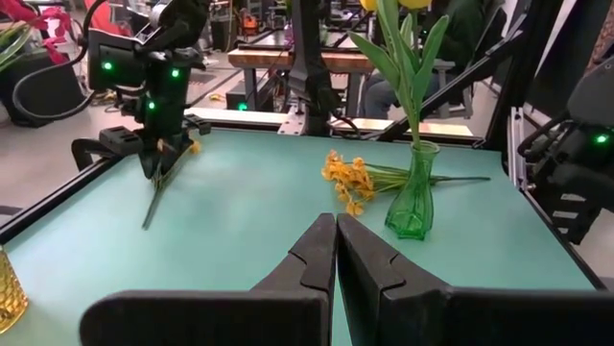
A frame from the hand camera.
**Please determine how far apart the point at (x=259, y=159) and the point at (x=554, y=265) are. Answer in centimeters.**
48.3 centimetres

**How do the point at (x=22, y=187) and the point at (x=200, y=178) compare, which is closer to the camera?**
The point at (x=200, y=178)

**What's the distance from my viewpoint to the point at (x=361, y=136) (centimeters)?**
66.4 centimetres

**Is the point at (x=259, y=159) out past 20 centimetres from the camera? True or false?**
True

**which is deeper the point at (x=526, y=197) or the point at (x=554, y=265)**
The point at (x=526, y=197)

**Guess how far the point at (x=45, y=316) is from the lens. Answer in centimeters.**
32.2 centimetres

